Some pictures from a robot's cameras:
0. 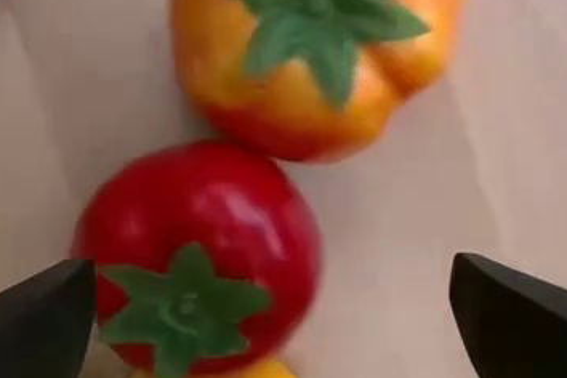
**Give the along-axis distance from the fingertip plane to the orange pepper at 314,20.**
about 1.4 inches

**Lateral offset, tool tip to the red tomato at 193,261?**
left: 0.7 inches

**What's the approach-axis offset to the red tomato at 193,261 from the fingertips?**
about 0.7 inches

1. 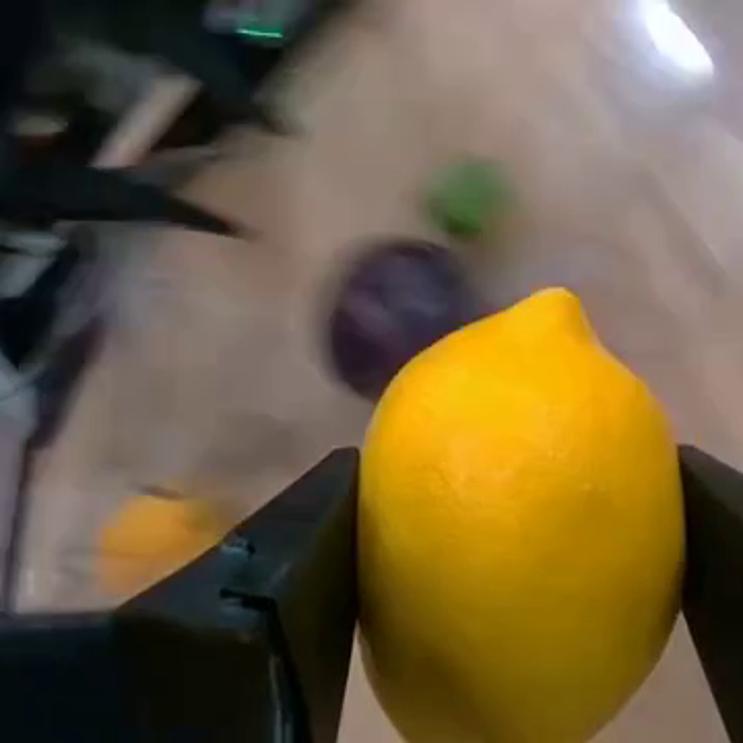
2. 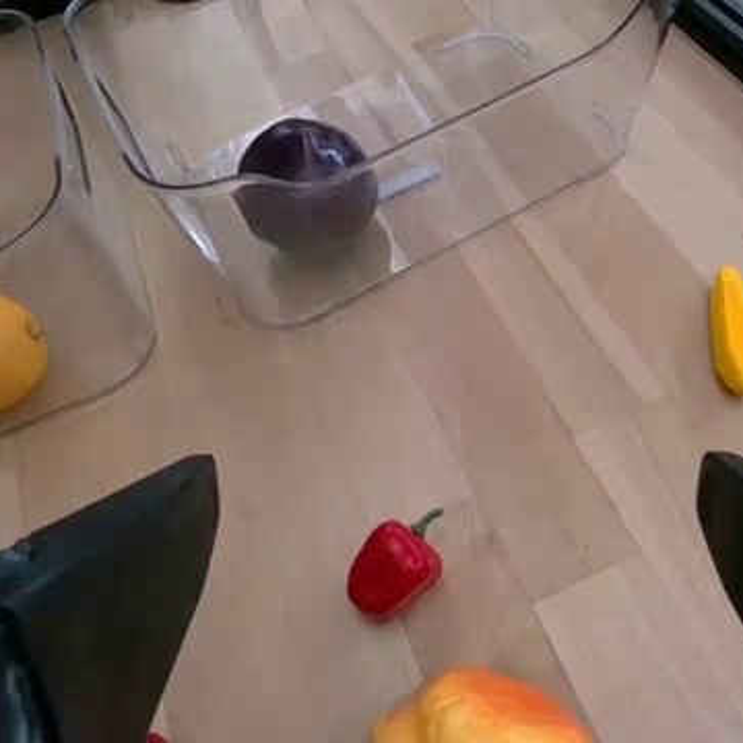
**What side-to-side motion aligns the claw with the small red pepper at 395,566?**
left: 0.4 inches

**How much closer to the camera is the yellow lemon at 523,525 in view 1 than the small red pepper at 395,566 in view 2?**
6.4 inches

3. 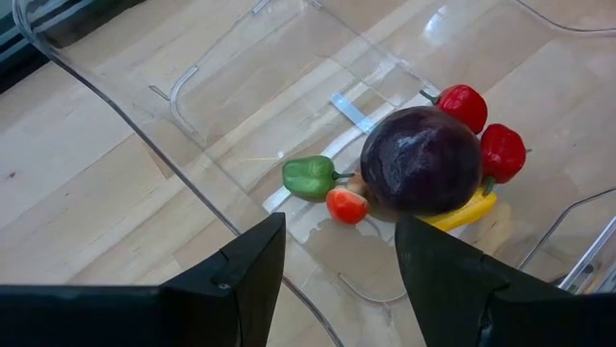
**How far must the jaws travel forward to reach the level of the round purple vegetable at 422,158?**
about 2.4 inches

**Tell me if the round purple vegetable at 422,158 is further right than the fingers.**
yes

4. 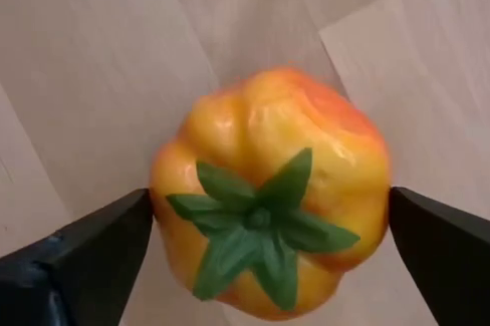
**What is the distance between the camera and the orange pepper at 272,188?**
about 3.6 inches

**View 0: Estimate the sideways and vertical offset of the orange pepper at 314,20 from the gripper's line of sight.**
right: 0.4 inches / up: 2.0 inches

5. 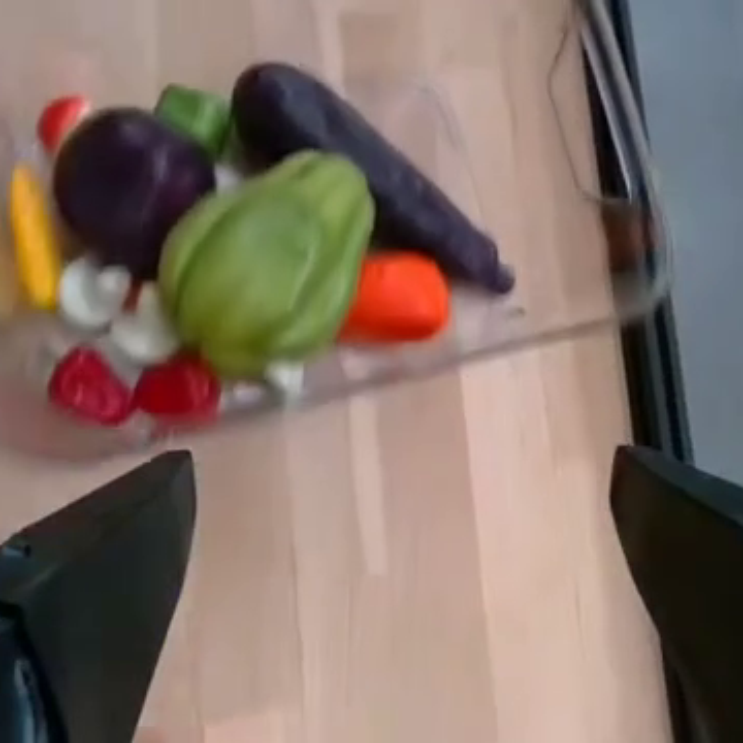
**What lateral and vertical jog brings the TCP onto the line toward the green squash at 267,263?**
left: 1.3 inches / up: 0.3 inches

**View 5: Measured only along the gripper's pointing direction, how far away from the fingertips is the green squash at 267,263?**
about 5.5 inches

